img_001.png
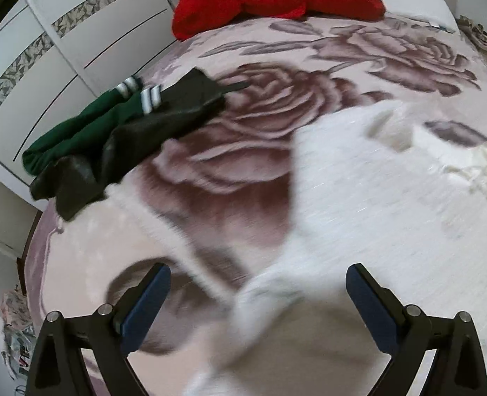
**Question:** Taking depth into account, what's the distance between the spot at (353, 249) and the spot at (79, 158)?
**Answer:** 0.531 metres

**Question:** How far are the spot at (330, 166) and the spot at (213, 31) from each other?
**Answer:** 1.069 metres

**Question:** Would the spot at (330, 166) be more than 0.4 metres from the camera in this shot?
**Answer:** no

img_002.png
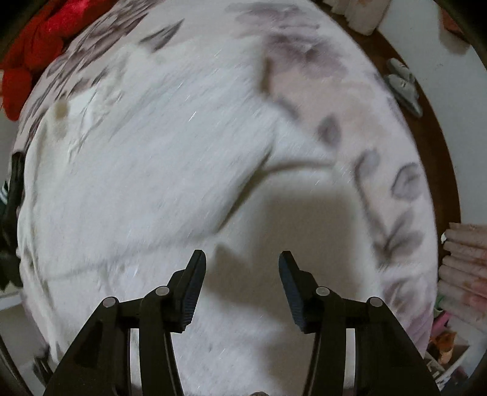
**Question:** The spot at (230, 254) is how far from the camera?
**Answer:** 0.193 metres

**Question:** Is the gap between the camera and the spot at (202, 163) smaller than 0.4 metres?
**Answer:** yes

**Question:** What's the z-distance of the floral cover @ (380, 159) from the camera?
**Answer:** 0.177 metres

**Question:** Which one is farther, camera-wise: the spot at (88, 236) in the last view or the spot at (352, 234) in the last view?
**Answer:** the spot at (88, 236) in the last view

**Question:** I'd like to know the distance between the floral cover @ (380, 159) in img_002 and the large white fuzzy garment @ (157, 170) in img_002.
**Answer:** 0.272 metres

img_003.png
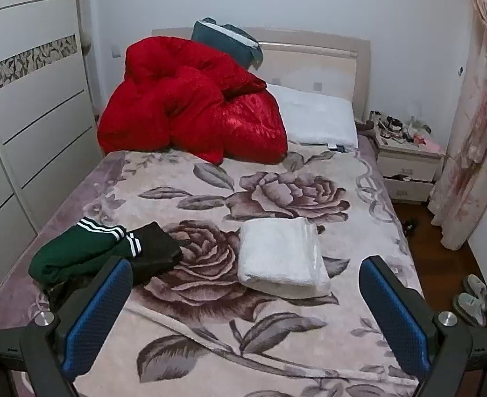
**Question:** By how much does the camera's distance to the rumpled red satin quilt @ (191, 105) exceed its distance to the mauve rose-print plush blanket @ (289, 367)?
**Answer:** 0.746 metres

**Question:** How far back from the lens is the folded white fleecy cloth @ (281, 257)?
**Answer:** 0.900 metres

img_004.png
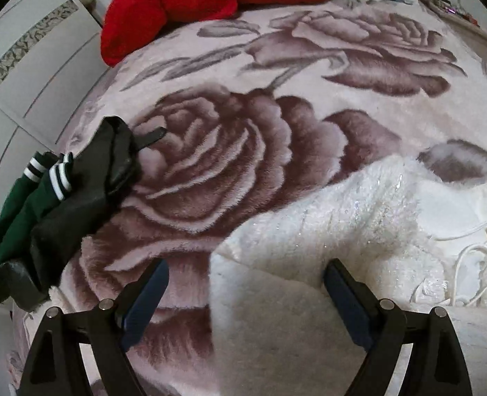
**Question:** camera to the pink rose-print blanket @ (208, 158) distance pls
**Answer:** 0.286 metres

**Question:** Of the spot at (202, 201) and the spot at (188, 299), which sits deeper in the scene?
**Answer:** the spot at (202, 201)

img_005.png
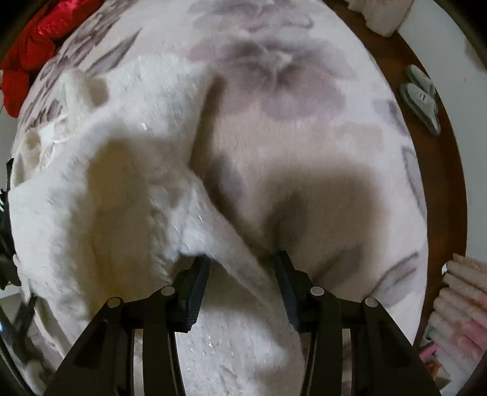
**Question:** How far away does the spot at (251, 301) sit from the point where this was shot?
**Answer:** 0.114 metres

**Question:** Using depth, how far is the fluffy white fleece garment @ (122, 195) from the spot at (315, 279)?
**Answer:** 0.152 metres

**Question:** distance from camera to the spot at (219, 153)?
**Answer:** 0.126 metres

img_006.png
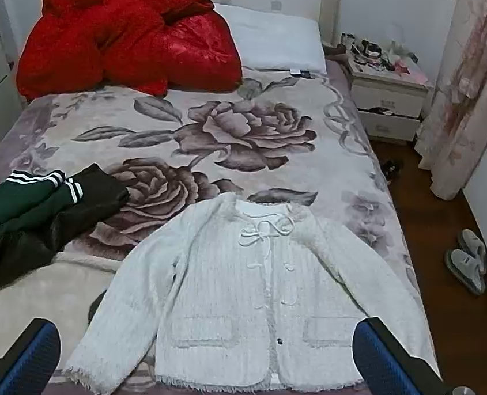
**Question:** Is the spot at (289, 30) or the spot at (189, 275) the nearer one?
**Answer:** the spot at (189, 275)

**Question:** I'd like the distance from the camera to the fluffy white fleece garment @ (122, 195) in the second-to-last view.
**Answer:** 0.116 metres

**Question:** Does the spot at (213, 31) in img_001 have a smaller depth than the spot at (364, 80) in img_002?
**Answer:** no

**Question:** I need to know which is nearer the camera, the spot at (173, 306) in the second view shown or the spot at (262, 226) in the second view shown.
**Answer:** the spot at (173, 306) in the second view shown

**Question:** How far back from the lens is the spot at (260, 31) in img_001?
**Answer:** 0.683 metres

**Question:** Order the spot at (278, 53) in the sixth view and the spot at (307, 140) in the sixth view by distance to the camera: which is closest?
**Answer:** the spot at (307, 140) in the sixth view

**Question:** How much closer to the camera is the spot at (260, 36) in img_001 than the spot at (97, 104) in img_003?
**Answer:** 1.551 metres

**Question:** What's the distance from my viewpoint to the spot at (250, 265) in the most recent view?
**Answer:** 0.933 metres

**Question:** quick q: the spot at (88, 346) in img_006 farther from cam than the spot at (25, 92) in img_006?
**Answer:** no

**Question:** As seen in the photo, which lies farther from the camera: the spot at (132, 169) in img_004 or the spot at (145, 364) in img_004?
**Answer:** the spot at (132, 169) in img_004

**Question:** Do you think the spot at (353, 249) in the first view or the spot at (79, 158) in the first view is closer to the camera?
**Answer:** the spot at (353, 249) in the first view

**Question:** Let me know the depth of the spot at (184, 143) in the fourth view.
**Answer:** 0.319 metres

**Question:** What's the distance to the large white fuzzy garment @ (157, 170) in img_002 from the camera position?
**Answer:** 0.202 metres

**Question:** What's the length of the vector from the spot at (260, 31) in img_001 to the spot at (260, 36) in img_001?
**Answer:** 0.077 metres

